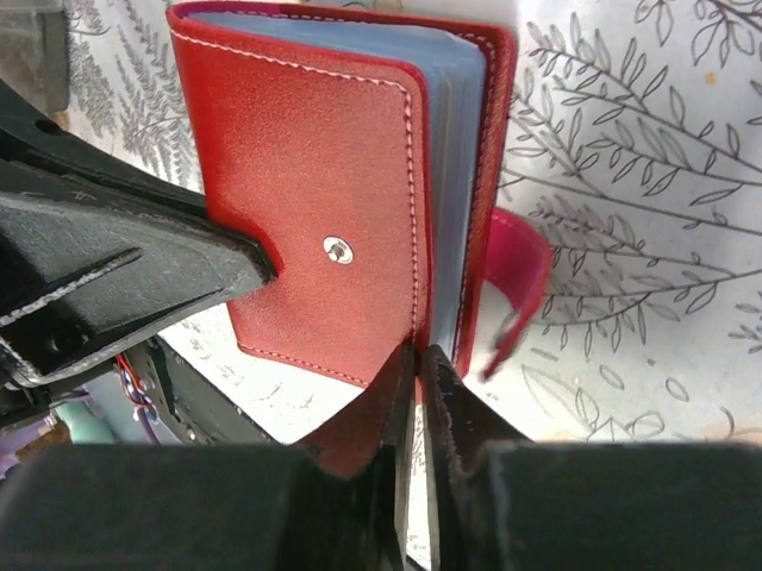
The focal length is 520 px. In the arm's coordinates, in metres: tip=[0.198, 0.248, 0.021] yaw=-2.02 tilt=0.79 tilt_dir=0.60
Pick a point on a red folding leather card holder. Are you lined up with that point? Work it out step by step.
Red folding leather card holder: pixel (310, 113)
Where the gripper would land if lowered straight down: (455, 329)
Error right in the image ≈ -0.012 m
Error up in the image ≈ 0.069 m
Image right, in the arm's axes = (cos(yaw), sin(yaw)) = (cos(-2.02), sin(-2.02)) = (-0.434, -0.901)
Image up, in the arm's axes = (-sin(yaw), cos(yaw)) = (0.901, -0.434)
Move = error right × image right + error up × image up = -0.012 × (-0.434, -0.901) + 0.069 × (0.901, -0.434) = (0.067, -0.019) m
Target = tip + move = (0.198, 0.248) + (0.067, -0.019) = (0.265, 0.229) m
Distance to move = √(0.067² + (-0.019)²) = 0.070 m
Lined up (within 0.02 m)? 0.070 ≥ 0.02, so no
